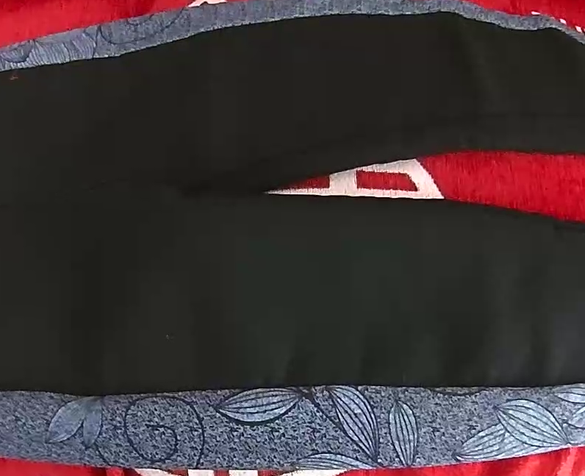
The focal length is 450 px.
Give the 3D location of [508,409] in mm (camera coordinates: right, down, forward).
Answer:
(133, 96, 238)

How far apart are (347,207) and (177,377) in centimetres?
13.8

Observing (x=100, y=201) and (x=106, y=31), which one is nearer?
(x=100, y=201)

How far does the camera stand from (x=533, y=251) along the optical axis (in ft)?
0.867

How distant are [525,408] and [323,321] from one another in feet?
0.454

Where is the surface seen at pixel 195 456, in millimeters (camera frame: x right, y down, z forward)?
(-56, 124, 235)

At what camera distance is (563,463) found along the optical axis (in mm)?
251

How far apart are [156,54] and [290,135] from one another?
0.141 meters

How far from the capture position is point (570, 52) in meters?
0.334

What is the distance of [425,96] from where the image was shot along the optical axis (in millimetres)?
306

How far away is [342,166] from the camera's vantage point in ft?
0.947

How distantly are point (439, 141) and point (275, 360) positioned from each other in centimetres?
18.1

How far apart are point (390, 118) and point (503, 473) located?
250mm

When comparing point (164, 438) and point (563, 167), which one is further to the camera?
point (563, 167)

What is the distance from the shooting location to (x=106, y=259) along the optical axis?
0.836 ft

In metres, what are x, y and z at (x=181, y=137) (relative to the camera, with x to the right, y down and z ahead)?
(-0.074, -0.071, 0.302)

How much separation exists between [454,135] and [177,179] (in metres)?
0.187

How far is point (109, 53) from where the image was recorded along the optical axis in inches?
13.49

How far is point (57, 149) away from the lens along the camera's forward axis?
303mm

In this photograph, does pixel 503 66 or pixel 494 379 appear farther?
pixel 503 66

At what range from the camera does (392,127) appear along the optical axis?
11.69 inches
